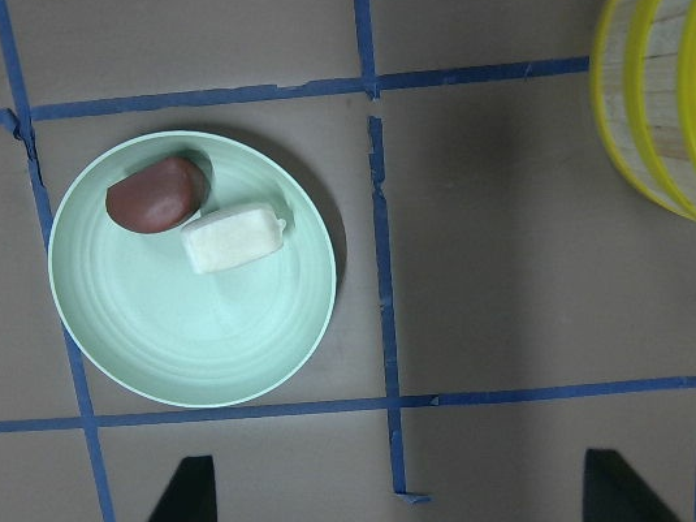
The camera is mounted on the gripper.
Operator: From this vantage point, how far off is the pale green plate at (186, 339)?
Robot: I'd estimate 45.1 cm.
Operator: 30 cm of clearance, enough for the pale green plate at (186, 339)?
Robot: yes
